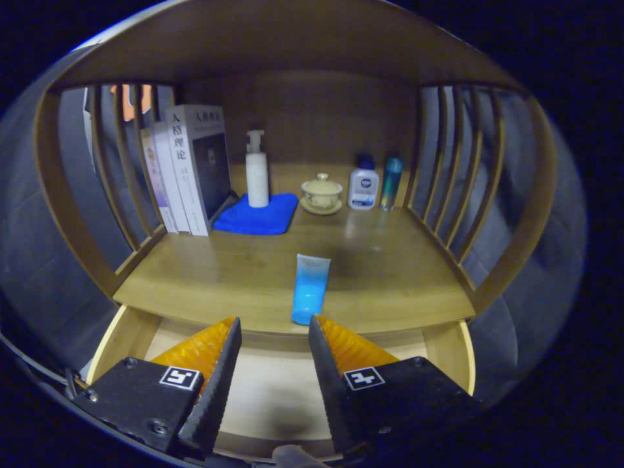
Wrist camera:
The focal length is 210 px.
The tabletop at [221, 273] is less than 100 mm from camera, true? Answer: No
Is the spot at [106, 191] further away from the camera than the spot at [298, 118]? Answer: No
Can you tell if the open drawer at [274, 383] is more than 100 mm away from the camera? Answer: Yes
What's the camera depth reading for the spot at [358, 276]? No need to be exact. Answer: 275 mm
Distance of the open drawer at [274, 383] relative to the tabletop at [221, 273]? No need to be exact. Answer: 207 mm
Which is closest to the camera between the spot at [326, 346] and the spot at [138, 192]? Answer: The spot at [326, 346]
Find the depth of the spot at [333, 282]. No need to be exact. Answer: 263 mm
